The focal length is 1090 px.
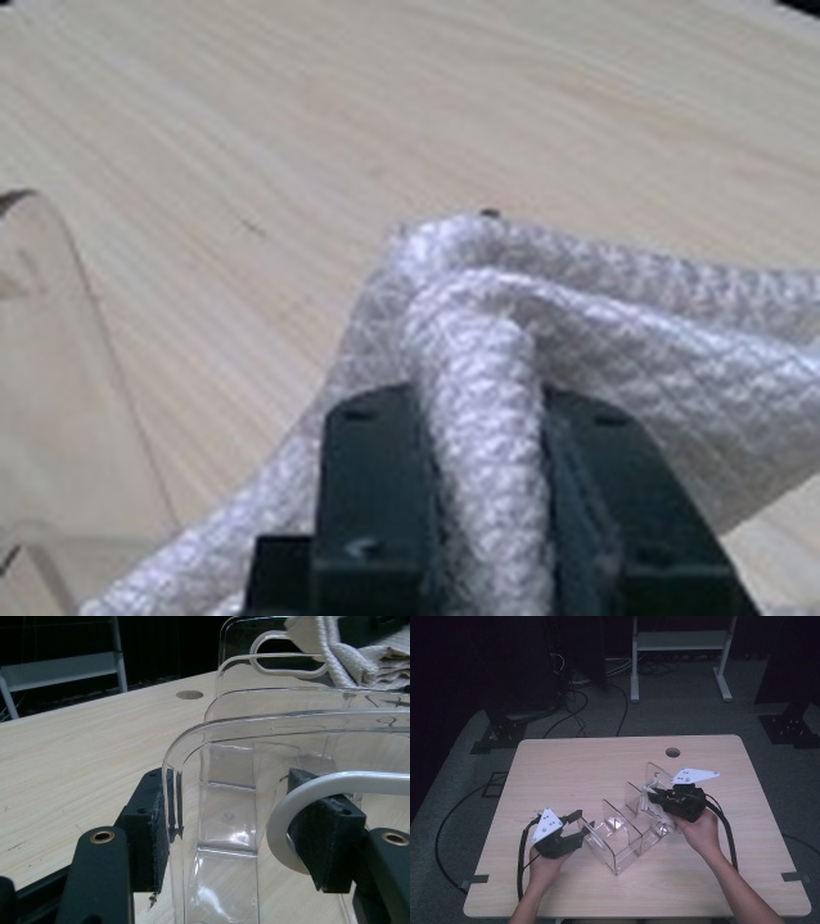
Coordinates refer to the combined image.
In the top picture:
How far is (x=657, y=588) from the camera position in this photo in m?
0.071

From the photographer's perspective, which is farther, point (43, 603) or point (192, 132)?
point (192, 132)

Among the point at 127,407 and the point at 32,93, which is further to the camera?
the point at 32,93

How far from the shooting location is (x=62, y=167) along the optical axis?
0.411m

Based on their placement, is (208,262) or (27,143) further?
(27,143)

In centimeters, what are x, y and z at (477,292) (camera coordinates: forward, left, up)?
(9.6, -0.6, 0.1)

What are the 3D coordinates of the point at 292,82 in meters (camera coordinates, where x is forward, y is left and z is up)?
(0.450, 0.049, 0.091)

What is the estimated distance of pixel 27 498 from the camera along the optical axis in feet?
0.954

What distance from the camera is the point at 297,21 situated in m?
0.489

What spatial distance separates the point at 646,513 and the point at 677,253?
29.2 centimetres

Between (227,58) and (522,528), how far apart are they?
0.409 metres

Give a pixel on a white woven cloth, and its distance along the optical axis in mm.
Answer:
[657, 362], 109 mm

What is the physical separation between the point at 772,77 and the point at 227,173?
216mm

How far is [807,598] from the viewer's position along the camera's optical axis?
0.261m

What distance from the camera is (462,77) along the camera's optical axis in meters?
0.450

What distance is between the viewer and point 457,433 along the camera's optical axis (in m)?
0.095

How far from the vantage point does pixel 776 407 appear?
11.5 centimetres
